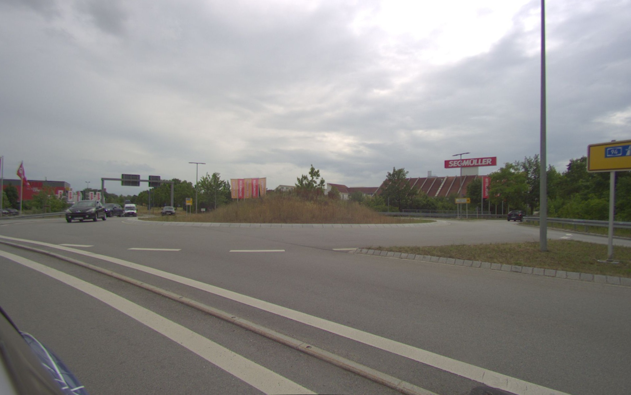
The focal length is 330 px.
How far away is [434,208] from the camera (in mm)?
59794

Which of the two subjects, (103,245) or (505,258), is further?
(103,245)

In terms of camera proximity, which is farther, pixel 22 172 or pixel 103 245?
pixel 22 172

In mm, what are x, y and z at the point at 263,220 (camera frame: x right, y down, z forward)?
(-3006, 1487, 20895)

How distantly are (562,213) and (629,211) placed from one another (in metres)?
7.35

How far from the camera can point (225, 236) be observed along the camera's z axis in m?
12.8

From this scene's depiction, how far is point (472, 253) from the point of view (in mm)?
8440

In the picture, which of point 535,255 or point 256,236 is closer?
point 535,255

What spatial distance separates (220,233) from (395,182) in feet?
170

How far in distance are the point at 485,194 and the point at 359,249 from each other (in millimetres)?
61532

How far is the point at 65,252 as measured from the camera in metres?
9.03

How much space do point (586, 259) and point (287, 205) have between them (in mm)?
17340

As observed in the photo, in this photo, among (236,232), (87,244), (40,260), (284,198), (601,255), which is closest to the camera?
(40,260)

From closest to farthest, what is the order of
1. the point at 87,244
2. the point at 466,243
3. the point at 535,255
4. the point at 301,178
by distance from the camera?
the point at 535,255 → the point at 87,244 → the point at 466,243 → the point at 301,178

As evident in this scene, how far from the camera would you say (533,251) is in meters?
9.13

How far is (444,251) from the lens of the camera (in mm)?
8959

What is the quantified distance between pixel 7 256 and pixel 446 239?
14022 millimetres

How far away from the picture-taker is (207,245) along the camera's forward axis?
416 inches

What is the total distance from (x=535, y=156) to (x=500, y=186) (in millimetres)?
12848

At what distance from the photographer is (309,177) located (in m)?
63.2

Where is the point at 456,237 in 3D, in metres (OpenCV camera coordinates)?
(6.39, 1.73, 14.31)

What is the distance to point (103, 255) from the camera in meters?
8.38

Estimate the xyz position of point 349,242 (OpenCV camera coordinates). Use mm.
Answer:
(1405, 1583, 11698)
